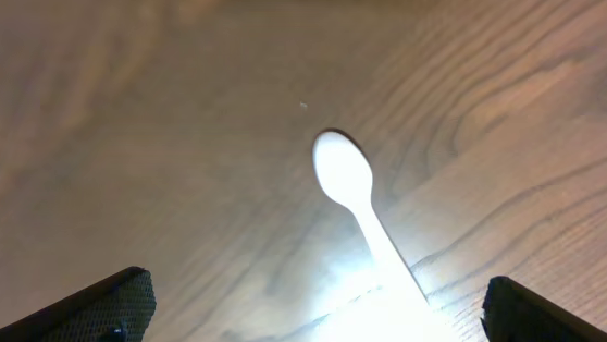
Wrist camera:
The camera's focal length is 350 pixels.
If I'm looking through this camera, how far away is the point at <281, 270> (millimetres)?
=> about 257 mm
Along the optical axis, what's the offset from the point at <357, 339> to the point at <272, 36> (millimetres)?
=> about -37 mm
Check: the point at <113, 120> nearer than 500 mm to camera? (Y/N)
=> Y
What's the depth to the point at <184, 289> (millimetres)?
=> about 263 mm
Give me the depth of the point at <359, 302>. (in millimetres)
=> about 259 mm
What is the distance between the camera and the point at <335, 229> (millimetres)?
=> about 250 mm
